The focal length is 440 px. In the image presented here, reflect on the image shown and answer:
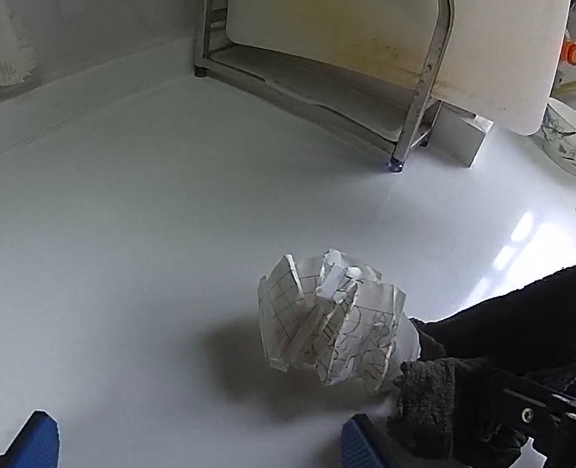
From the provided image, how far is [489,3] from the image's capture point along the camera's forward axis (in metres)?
0.248

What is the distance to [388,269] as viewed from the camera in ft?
0.851

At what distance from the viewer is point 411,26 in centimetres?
28.1

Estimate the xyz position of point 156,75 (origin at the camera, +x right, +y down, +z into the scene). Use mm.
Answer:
(-112, -148, 370)

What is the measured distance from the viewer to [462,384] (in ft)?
0.530

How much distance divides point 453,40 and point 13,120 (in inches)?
12.41

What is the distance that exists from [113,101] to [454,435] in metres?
0.343

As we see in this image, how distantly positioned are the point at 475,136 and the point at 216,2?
260 mm

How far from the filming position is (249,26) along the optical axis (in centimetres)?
36.1

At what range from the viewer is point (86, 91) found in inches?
12.27

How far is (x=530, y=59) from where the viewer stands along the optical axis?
0.254 m

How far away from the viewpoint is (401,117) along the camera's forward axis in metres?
0.349

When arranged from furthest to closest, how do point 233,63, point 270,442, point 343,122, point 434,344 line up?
point 233,63
point 343,122
point 434,344
point 270,442

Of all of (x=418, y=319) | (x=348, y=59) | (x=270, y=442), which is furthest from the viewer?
(x=348, y=59)

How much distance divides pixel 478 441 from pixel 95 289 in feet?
0.636

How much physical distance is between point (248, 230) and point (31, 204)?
0.135 meters

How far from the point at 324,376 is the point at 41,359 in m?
0.125

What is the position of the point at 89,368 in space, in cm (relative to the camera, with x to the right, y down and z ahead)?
(-8.6, 5.8, 17.1)

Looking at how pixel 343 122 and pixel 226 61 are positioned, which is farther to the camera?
pixel 226 61

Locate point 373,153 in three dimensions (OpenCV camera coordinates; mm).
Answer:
(72, -67, 356)

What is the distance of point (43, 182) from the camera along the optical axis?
25.4 centimetres

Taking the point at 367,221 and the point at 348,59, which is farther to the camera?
the point at 348,59

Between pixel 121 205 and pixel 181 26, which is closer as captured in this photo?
pixel 121 205
